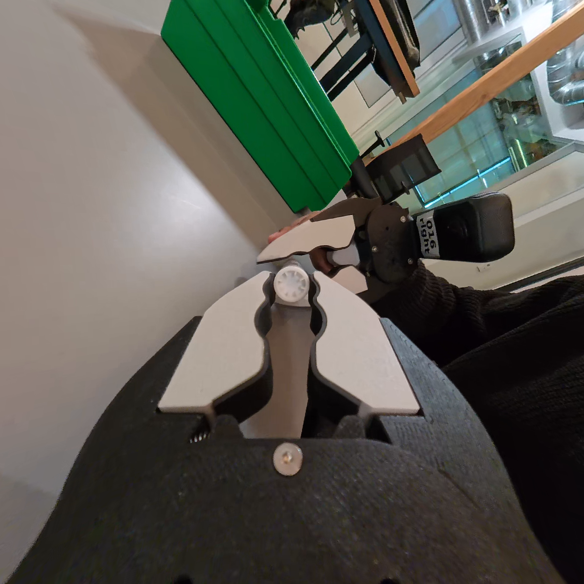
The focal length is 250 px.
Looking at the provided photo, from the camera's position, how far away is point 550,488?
0.198 meters

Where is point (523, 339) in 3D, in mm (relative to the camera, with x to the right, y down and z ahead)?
(252, 52, 267)

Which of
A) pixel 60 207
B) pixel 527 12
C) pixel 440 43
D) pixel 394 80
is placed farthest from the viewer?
pixel 440 43

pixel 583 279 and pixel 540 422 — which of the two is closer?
pixel 540 422

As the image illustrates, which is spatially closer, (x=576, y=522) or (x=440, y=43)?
(x=576, y=522)

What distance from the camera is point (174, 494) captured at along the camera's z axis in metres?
0.045

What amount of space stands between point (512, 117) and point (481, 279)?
3.189 m

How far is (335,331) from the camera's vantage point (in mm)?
88

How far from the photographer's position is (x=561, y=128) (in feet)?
10.044

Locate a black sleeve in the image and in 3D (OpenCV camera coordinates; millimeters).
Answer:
(474, 316), at (243, 32, 327)

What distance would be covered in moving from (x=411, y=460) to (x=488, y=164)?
244.48 inches

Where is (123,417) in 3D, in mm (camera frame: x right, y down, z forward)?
(-42, 31, 61)

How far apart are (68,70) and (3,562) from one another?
285mm

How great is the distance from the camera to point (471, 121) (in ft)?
14.531

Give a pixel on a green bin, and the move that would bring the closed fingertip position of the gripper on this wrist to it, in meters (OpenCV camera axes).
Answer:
[259,104], offset (-0.039, -0.223, 0.159)

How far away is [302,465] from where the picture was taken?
1.94 inches

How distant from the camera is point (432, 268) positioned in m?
3.014

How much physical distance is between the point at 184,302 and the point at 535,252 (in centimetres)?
350.8

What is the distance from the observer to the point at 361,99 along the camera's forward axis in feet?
16.103
